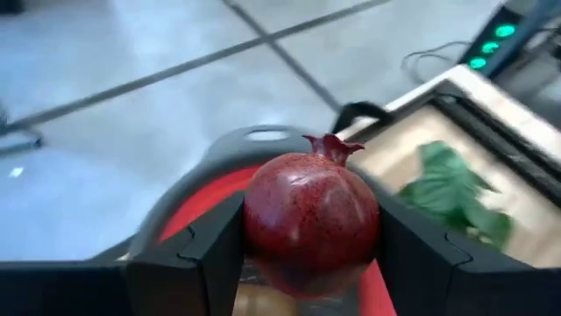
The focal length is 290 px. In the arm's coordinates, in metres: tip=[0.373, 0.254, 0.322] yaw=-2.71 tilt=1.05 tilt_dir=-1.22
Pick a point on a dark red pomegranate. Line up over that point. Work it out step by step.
Dark red pomegranate: at (312, 219)
Spot straight below the gripper: (308, 210)
Gap right in the image ≈ -0.004 m
Gap up in the image ≈ -0.016 m
Image right, in the arm's axes = (cos(yaw), sin(yaw)) = (cos(-2.71), sin(-2.71)) = (-0.908, -0.418)
Image up, in the arm's axes = (-sin(yaw), cos(yaw)) = (0.418, -0.908)
Move = gap right × image right + gap up × image up = -0.004 × (-0.908, -0.418) + (-0.016) × (0.418, -0.908) = (-0.003, 0.016) m
Target = tip + move = (0.373, 0.254) + (-0.003, 0.016) = (0.370, 0.270) m
Distance to move = √((-0.003)² + 0.016²) = 0.016 m
Lined up to begin with (within 0.02 m)? 0.016 < 0.02, so yes
